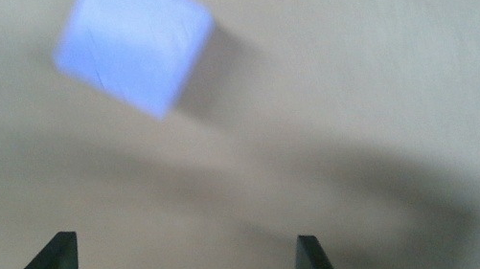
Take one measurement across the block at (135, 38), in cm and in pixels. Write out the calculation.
Real size ≈ 6.5 cm
Edges: (73, 9), (192, 66)
Size in the image = √((192 − 73)² + (66 − 9)²) = 132 px
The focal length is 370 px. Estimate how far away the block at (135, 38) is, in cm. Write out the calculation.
Distance = focal length × real size / size in the image = 370 × 6.5 / 132 = 18.2 cm
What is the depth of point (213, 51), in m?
0.24
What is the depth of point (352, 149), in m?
0.25
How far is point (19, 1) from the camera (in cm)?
24.3
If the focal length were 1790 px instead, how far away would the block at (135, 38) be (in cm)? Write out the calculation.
Distance = focal length × real size / size in the image = 1790 × 6.5 / 132 = 88.1 cm
